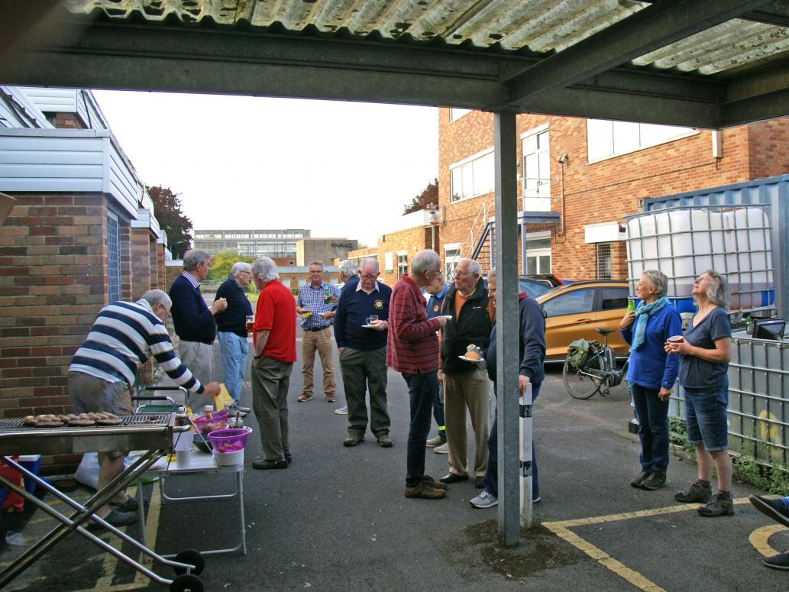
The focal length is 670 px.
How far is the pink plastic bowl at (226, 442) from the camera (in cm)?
461.3
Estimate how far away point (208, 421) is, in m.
5.016
